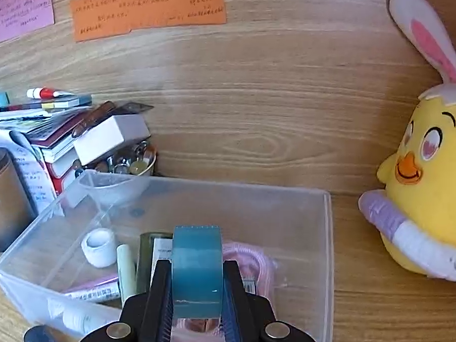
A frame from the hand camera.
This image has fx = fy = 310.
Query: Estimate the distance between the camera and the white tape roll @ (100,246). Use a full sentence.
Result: The z-distance from the camera to the white tape roll @ (100,246) is 0.302 meters.
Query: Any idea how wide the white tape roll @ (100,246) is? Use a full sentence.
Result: Edge to edge, the white tape roll @ (100,246) spans 0.037 meters.
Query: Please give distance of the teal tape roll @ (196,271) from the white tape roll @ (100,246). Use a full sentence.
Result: The distance of the teal tape roll @ (196,271) from the white tape roll @ (100,246) is about 0.215 meters.
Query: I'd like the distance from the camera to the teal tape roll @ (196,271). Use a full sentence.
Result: The teal tape roll @ (196,271) has a depth from the camera of 0.110 meters.
